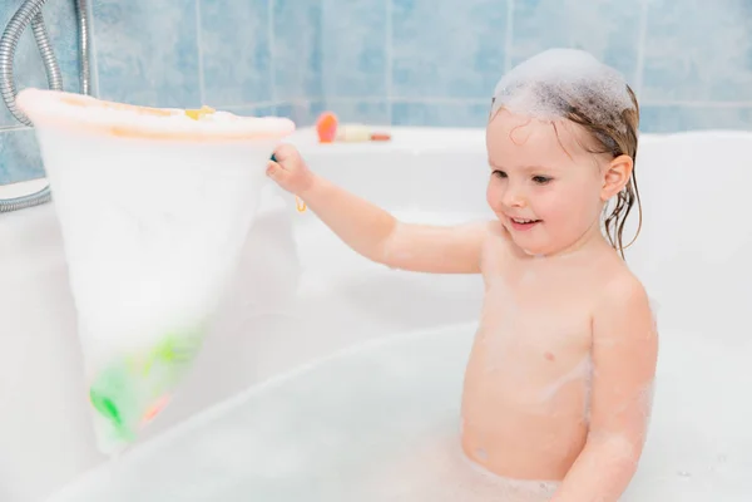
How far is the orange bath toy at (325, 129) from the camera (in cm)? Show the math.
Endpoints: (327, 111), (327, 143)
Physical size ≈ 7.2 cm
Size in the image = 143 - 111 = 32 px
Focal length ≈ 760 px
Depth = focal length · physical size / size in the image = 760 · 7.2 / 32 = 171.0 cm
